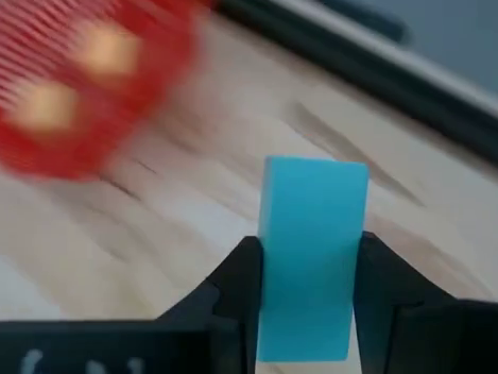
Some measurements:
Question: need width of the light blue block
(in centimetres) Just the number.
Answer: 2.3

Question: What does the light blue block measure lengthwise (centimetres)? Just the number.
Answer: 5.4

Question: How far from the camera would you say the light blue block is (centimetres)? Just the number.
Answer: 9.0

